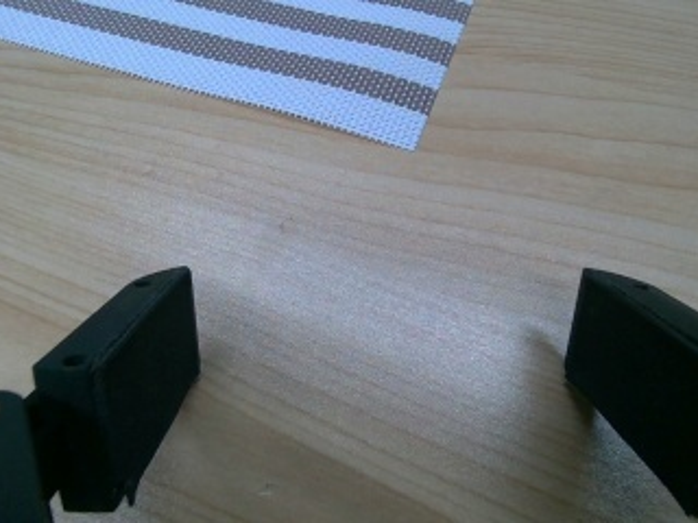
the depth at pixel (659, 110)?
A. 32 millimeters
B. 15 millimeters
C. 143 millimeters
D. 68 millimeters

C

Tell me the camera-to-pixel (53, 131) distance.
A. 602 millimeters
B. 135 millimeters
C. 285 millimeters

B

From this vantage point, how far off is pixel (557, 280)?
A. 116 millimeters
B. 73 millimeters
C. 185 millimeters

A

